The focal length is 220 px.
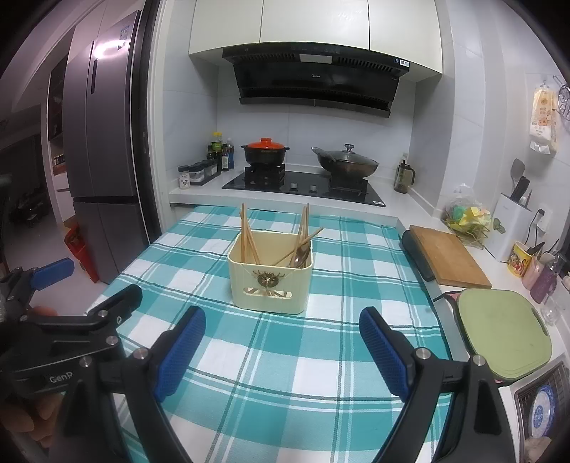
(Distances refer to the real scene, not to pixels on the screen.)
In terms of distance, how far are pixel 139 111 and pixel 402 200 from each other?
1.322m

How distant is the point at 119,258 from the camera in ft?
3.805

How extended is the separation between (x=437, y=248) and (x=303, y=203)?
1.706 ft

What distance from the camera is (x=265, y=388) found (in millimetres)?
305

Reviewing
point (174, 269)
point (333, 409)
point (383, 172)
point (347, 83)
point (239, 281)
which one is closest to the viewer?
point (333, 409)

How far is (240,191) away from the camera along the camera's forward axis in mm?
933

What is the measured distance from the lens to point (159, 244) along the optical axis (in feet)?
2.128

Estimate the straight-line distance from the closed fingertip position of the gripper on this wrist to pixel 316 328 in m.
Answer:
0.323

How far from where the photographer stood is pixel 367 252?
0.664 meters

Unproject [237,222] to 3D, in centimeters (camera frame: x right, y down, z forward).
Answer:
(-16.4, -8.9, 80.1)

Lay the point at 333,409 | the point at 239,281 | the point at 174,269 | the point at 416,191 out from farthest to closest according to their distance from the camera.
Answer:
the point at 416,191
the point at 174,269
the point at 239,281
the point at 333,409

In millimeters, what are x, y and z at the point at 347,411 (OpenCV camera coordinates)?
(106, 263, 264)

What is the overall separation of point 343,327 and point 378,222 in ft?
1.798

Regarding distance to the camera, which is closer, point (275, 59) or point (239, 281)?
point (239, 281)

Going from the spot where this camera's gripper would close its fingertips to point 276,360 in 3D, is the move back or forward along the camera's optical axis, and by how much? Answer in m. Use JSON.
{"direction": "forward", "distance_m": 0.223}

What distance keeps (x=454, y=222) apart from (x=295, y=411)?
2.959 feet

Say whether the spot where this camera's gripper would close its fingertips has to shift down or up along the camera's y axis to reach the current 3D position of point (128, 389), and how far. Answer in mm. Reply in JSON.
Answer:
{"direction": "down", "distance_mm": 17}

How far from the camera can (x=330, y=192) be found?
0.976 m

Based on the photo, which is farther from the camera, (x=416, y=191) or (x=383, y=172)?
(x=383, y=172)

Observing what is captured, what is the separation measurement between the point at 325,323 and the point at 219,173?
3.505 ft

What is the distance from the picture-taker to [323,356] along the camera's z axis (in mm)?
361

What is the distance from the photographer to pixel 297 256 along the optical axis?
0.475m

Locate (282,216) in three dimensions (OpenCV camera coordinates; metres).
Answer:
(0.004, -0.119, 0.850)

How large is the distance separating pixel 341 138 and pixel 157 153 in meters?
1.020

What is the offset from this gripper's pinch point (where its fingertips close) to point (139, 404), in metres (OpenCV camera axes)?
(-0.050, 0.018, -0.081)

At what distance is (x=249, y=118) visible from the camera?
47.53 inches
